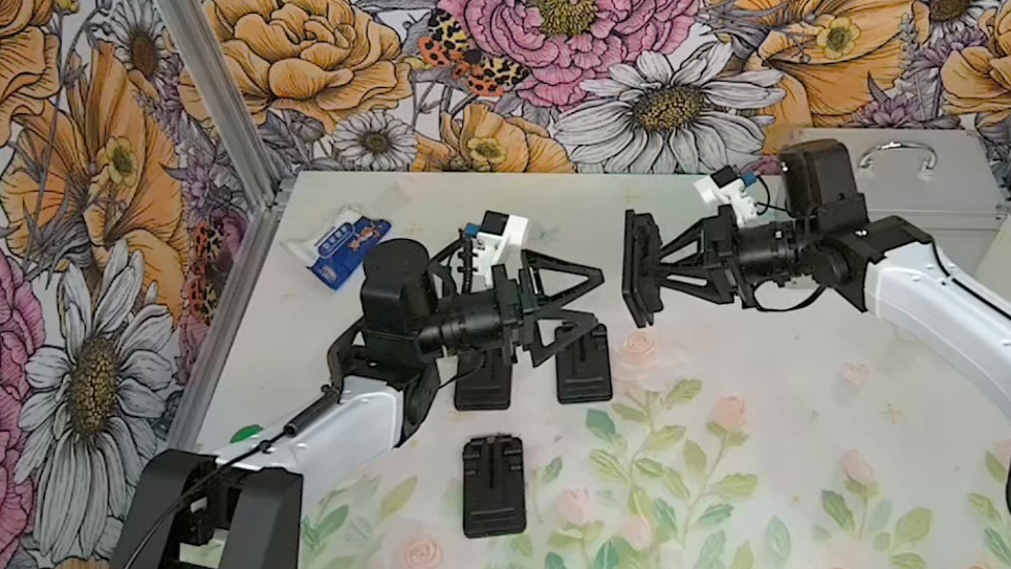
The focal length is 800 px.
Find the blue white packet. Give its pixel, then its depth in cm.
(339, 258), 112.3 cm
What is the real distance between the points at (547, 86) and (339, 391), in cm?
63.1
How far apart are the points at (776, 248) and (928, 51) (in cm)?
51.8
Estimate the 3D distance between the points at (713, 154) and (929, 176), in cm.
33.3
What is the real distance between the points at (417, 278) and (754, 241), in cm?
32.1
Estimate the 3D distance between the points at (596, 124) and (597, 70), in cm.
10.2
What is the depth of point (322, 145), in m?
1.228
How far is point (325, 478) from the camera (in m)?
0.554
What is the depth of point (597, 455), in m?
0.949
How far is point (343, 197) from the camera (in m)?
1.234
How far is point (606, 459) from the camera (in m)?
0.947
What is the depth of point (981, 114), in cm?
119.3
